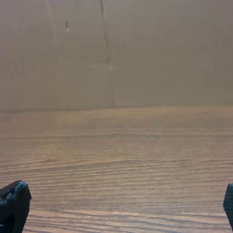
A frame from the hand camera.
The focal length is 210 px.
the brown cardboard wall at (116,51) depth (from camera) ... 57.0 centimeters
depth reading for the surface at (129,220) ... 29.0 centimeters
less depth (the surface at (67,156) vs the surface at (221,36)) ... the surface at (67,156)
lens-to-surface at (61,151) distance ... 46.2 centimeters
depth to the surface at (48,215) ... 31.5 centimeters
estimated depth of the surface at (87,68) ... 60.3 centimeters
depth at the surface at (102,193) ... 34.1 centimeters
